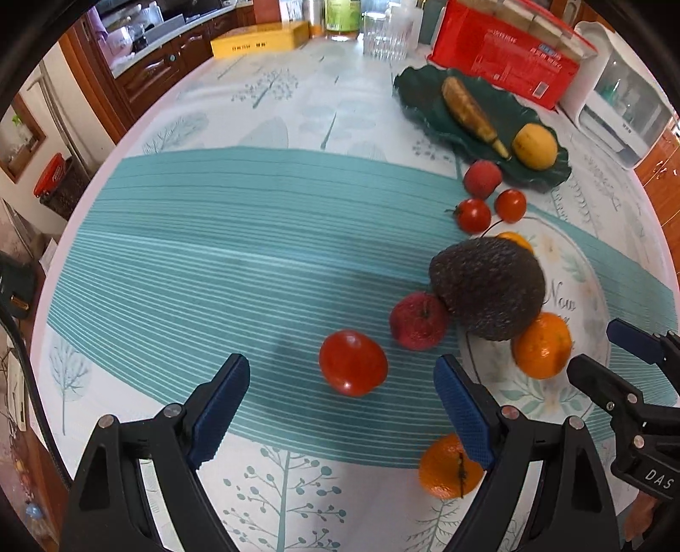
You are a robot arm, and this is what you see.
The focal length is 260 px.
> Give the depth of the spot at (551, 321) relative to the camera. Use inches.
5.0in
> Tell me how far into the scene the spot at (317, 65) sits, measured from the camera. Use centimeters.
28.9cm
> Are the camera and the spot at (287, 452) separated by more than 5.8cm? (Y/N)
Y
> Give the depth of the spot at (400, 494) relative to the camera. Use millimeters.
121mm
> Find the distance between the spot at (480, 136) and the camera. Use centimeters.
20.7cm
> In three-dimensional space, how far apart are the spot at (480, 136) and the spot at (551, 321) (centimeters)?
19.6cm
